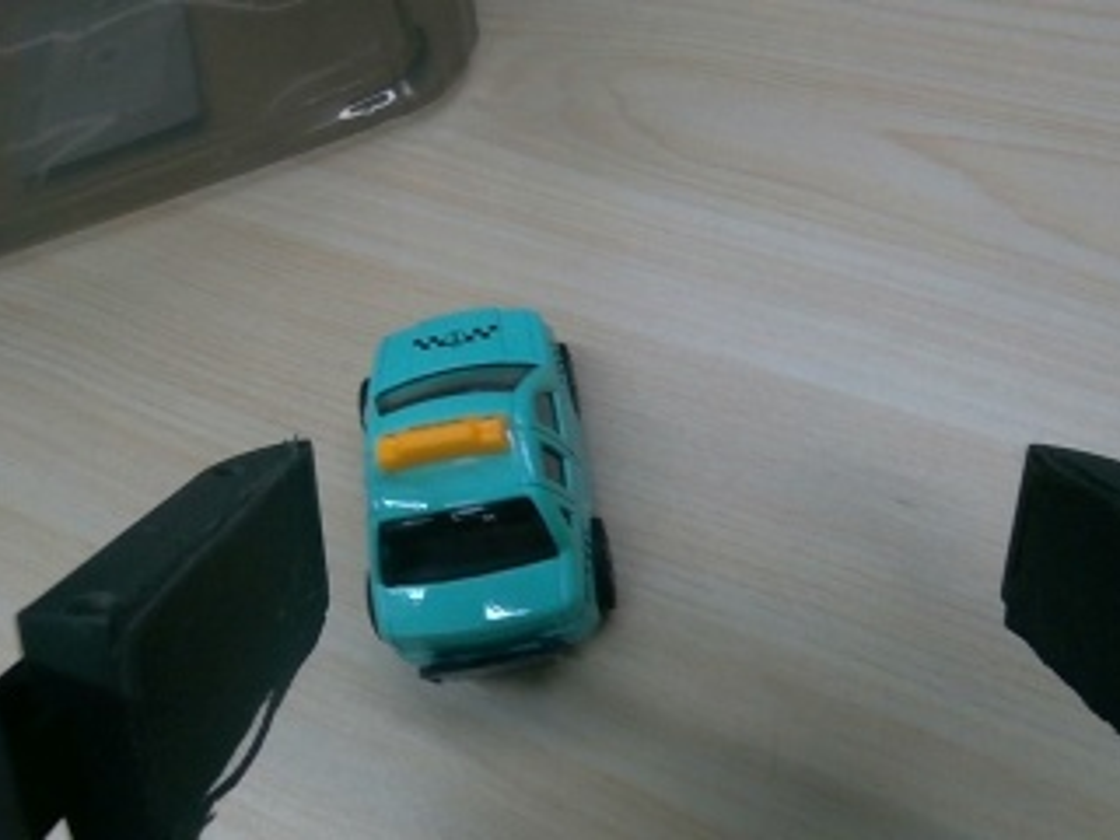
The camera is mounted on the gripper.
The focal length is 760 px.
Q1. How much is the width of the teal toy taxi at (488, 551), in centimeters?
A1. 3.6 centimeters

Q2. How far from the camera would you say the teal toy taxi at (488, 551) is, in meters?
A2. 0.117 meters

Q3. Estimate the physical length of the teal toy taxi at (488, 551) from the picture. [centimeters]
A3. 6.3 centimeters

